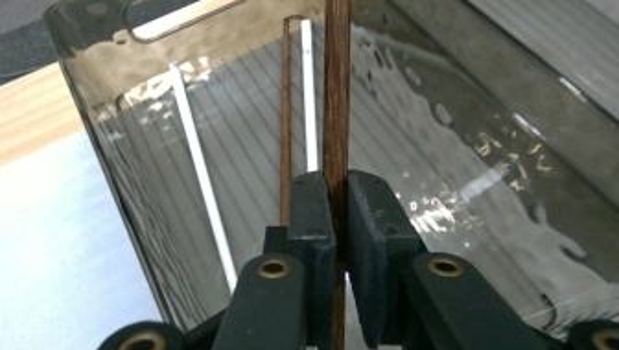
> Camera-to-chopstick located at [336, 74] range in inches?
Approximately 3.4in
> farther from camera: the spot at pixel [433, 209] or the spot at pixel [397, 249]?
The spot at pixel [433, 209]
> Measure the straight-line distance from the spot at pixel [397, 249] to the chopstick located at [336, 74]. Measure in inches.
Approximately 1.6in
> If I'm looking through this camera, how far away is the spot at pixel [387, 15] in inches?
Approximately 8.1in
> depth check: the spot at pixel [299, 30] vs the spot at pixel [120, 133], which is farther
The spot at pixel [299, 30]
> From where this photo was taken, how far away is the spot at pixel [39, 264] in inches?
Approximately 8.6in
